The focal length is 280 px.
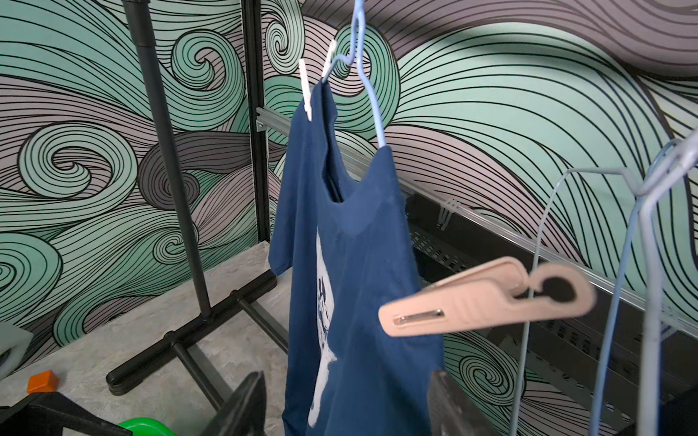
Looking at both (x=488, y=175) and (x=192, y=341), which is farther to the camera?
(x=192, y=341)

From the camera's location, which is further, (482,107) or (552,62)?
(482,107)

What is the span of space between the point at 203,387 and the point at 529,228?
63.1 centimetres

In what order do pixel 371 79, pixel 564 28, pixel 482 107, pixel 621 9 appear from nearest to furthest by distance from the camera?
pixel 621 9, pixel 564 28, pixel 482 107, pixel 371 79

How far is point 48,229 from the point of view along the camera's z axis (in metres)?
0.513

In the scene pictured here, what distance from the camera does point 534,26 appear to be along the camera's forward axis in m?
0.346

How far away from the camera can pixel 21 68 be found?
415 mm

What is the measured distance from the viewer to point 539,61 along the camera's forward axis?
354 millimetres

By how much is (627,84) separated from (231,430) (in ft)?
1.469

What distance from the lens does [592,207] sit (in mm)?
368

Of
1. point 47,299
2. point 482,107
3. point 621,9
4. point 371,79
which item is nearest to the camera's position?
point 621,9

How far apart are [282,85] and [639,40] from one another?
0.592m

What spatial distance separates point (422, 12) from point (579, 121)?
0.251 meters

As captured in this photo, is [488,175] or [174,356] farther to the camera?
[174,356]

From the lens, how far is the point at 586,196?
368 millimetres

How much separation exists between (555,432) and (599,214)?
0.412 meters

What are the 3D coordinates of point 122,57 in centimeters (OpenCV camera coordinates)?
(-40.3, -26.5, 49.7)

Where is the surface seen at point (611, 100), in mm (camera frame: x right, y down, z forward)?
(292, -122, 324)

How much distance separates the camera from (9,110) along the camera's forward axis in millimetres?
421

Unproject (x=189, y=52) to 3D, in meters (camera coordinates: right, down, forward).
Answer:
(-0.325, -0.312, 0.571)

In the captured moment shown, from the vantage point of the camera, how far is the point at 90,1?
17.31 inches

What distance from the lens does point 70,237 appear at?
545 mm

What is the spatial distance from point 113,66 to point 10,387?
58.6cm
